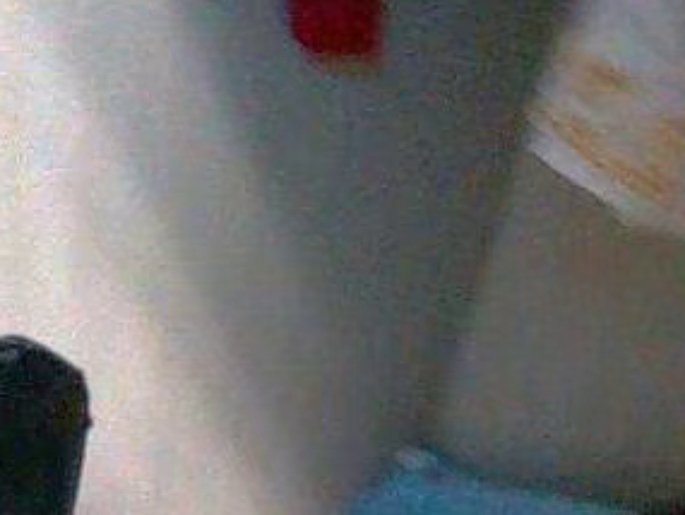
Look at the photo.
Query: Straight-line distance, the spot at 599,155 to the spot at 265,176 (millimeters)? A rough figure will do. Don't use digits.
Result: One hundred seventy-four millimetres.
Query: Straight-line distance, the spot at 215,456 to the spot at 239,342 (millimeters)? A rough figure will do. Don't use digits.
Result: Seventy-six millimetres.
Query: Straight-line distance, the spot at 130,15 to the spot at 585,107 (millimeters)? A rough figure will do. Don't use digits.
Result: One hundred seventy-three millimetres.
Query: How much extra depth does the spot at 239,342 have over the spot at 659,217 (millimeters)? A rough figure will do. Don't use digits.
Result: One hundred sixty-four millimetres.
Query: Camera-to-spot at 265,176 range (millimeters)? A rough figure will do. Don't use digits.
Result: Four hundred seventy-two millimetres.
Query: Is the spot at 215,456 more in the foreground than the spot at 599,155?
Result: Nope.
